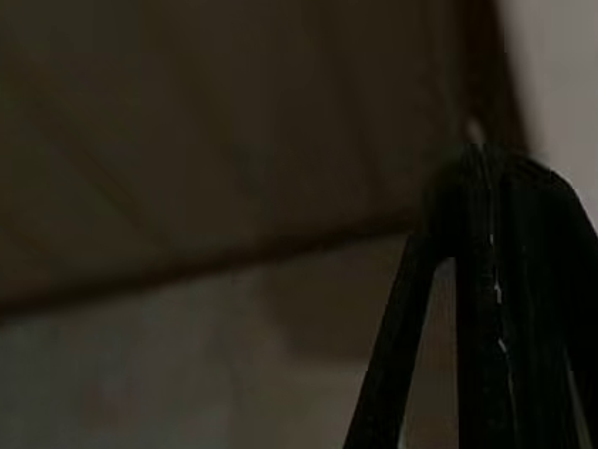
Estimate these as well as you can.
The surface at column 60, row 436 and the surface at column 222, row 408 sit about 6.8 inches from each other.
Comparing the surface at column 60, row 436 and the surface at column 566, row 10, the more distant object is the surface at column 60, row 436.
Looking at the surface at column 222, row 408 and the surface at column 577, row 111, the one further back is the surface at column 222, row 408.
The depth of the surface at column 189, row 385 is 39.2 inches.
In camera coordinates, the surface at column 560, row 73 has a depth of 13.4 inches.
